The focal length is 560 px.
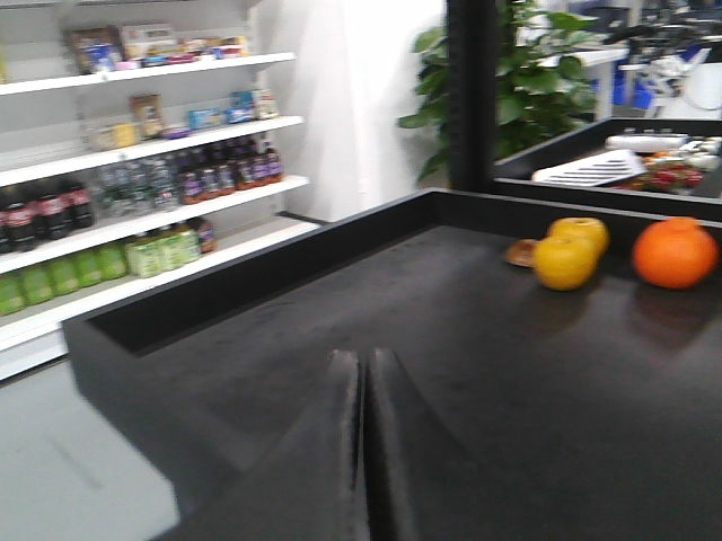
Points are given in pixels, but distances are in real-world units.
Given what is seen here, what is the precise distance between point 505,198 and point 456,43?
0.997 feet

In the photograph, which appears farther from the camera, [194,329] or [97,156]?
[97,156]

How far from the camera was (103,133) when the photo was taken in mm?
2303

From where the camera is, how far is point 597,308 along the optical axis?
0.744m

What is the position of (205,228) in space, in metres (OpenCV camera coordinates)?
(-0.720, -0.120, 2.626)

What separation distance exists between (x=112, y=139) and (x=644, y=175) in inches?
78.54

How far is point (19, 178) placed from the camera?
2038 mm

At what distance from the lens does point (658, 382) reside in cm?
58.2

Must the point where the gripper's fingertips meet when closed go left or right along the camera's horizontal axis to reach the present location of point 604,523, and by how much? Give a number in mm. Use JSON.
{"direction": "right", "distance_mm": 185}

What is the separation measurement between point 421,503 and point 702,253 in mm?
809

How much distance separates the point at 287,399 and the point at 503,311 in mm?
324

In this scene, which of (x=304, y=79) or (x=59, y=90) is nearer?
(x=59, y=90)

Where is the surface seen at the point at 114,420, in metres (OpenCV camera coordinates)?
(-0.268, 0.184, 0.618)

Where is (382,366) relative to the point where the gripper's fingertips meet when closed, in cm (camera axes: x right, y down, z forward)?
(0.5, -0.8, -1.1)

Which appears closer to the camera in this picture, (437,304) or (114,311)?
(114,311)

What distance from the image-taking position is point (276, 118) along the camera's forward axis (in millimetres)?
2790

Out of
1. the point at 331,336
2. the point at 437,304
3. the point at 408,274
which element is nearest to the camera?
the point at 331,336

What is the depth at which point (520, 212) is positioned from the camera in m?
1.006

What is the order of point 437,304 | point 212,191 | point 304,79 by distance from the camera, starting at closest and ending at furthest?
point 437,304 → point 212,191 → point 304,79

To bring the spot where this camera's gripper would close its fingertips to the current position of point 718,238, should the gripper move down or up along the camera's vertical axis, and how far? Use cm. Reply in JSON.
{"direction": "up", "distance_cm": 5.2}

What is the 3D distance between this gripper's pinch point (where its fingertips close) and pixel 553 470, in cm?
42.6

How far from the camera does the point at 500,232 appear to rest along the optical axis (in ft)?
3.431

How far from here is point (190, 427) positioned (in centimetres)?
48.6

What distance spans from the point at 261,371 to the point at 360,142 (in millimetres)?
2116

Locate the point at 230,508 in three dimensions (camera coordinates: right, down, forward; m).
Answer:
(-0.015, 0.029, 0.064)

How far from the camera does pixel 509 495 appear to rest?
0.220 feet

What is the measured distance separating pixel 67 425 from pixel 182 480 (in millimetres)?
1471
